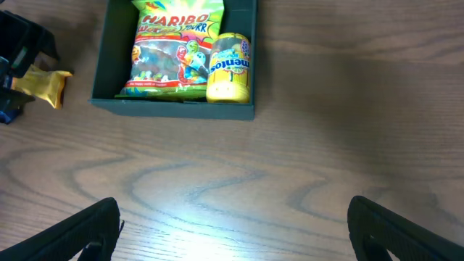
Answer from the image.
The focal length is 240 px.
What's the approach distance from the fingertips to the yellow packet near (40, 83)? Measure in cm. -> 27.0
how much to nudge the hand left or right for the yellow packet near (40, 83)
Measure in cm. -> left 28.4
